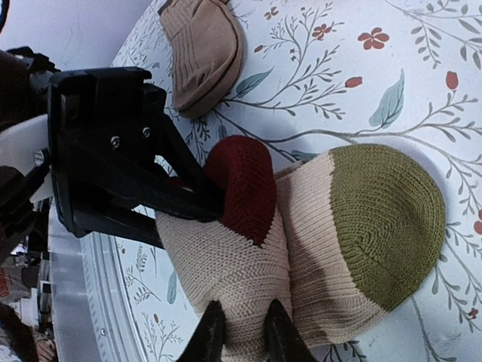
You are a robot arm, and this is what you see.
Prompt: How far are you from the plain brown sock at <205, 35>? Measure from the fingertips. Round it.
Response: 23 cm

Prompt: How far are you from the beige knit at <332, 311>? Measure from the fingertips. Round it.
Response: 3 cm

